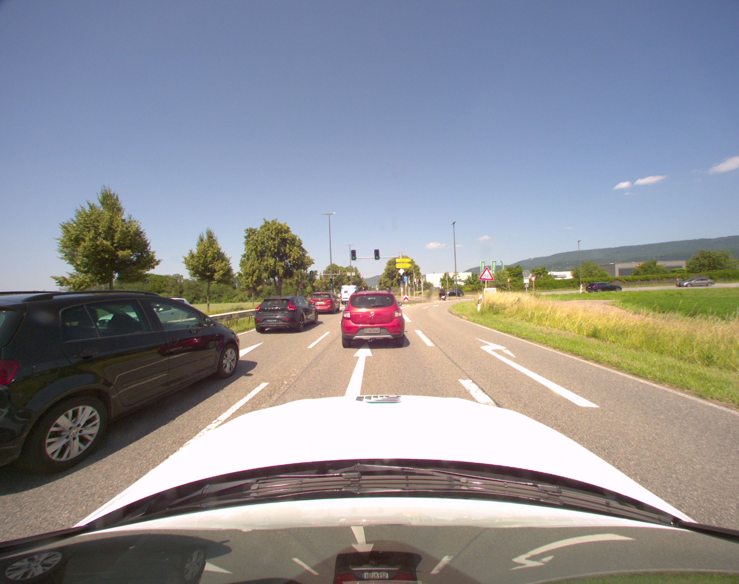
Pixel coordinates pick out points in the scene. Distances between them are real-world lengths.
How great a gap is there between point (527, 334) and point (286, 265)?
5858cm

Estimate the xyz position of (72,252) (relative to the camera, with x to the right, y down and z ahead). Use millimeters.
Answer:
(-22607, -2815, 20662)

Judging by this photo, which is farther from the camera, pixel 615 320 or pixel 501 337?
pixel 615 320

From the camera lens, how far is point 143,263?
74.3 ft

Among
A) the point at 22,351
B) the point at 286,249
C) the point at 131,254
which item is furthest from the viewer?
the point at 286,249

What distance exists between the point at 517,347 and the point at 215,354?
6783mm

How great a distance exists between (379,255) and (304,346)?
1189 inches

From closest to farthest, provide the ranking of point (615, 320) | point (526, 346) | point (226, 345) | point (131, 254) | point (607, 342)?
point (226, 345) → point (526, 346) → point (607, 342) → point (615, 320) → point (131, 254)

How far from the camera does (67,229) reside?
786 inches

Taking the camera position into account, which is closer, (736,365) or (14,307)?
(14,307)

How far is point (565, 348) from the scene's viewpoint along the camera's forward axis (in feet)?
21.8

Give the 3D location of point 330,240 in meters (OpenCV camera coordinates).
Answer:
(-6.04, -6.67, 37.80)

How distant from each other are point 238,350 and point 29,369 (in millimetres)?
3321

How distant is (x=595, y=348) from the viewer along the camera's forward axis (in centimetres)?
645

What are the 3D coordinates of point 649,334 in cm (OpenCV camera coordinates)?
(723, 114, 728)

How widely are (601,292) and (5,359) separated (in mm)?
50472

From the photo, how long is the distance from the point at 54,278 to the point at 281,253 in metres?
35.9

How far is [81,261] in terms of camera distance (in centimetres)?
2006

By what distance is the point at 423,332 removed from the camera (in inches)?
396

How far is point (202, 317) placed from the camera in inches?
182

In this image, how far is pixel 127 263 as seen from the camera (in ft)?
77.0

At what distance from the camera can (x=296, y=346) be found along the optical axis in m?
7.82

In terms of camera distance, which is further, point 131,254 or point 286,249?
point 286,249
